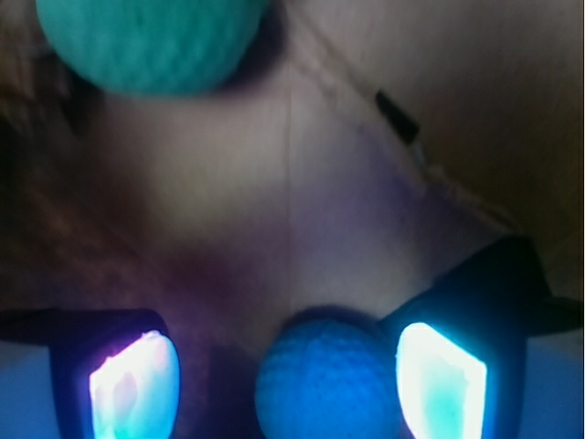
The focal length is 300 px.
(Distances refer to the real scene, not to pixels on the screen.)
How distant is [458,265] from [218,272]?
7.3cm

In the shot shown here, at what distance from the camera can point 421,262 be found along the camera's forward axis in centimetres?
8.4

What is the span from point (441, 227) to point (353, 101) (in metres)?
0.040

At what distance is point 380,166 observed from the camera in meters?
0.075

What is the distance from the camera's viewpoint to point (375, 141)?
7.2 centimetres

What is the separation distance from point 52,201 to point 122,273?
3.3cm

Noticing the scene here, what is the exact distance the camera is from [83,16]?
0.039 metres

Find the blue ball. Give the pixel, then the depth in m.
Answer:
[319,380], 0.074 m

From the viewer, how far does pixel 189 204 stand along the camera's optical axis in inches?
3.60

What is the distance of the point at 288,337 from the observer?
84 mm

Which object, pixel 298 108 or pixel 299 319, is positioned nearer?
pixel 298 108

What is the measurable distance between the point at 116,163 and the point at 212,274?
4.6 cm

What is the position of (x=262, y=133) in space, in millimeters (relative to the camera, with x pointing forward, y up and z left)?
(77, 23, 4)

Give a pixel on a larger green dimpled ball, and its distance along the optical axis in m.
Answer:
(151,41), 0.043 m

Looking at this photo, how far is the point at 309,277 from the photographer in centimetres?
9.4

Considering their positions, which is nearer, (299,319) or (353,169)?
(353,169)

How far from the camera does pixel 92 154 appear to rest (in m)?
0.090

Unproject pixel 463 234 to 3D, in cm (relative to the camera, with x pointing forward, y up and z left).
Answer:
(7.8, -0.3, -4.9)
